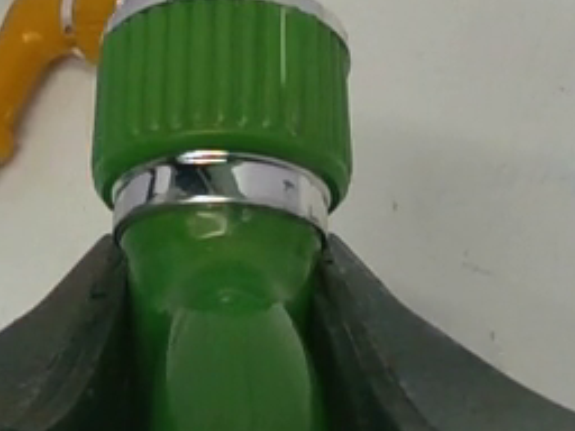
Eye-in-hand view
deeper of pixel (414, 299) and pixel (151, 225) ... pixel (414, 299)
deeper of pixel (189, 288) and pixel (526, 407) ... pixel (189, 288)
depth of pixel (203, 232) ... 109 mm
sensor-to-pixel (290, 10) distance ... 118 mm
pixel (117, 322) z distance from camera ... 104 mm
